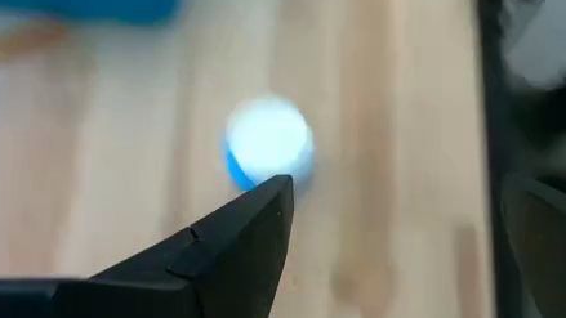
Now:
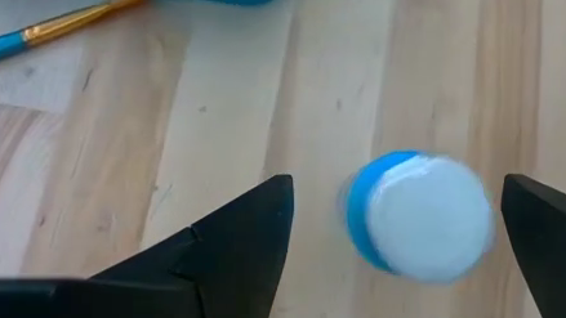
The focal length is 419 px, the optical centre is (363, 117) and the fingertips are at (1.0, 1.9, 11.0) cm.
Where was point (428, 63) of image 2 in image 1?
[303, 66]
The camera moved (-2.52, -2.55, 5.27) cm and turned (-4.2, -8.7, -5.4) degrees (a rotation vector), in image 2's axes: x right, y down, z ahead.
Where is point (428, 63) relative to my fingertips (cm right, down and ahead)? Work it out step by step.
Match in image 1: (303, 66)
Lens distortion: small
Without the rotation = (303, 66) rotated by (4.2, 8.7, 5.4) degrees = (373, 33)
Disparity in x = 373 - 428 = -55 px
Pixels from centre = 373 - 363 = 10 px
Depth = (focal length * move right - pixels from centre * move ahead) / disparity = (419 * (-2.52) - 10 * 5.27) / (-55) = (-1055.88 - 52.7) / (-55) = -1108.58 / (-55) = 20.2 cm
Right of the camera = (x - centre x) * depth / focal length = (428 - 363) * 20.2 / 419 = 3.1 cm
Down from the camera = (y - centre y) * depth / focal length = (63 - 117) * 20.2 / 419 = -2.6 cm
Offset = (right, down, depth) - fingertips = (3.1, -2.6, 20.2) - (1.0, 1.9, 11.0) = (2.1, -4.5, 9.2) cm
If I closed now, would that point be between the fingertips? no
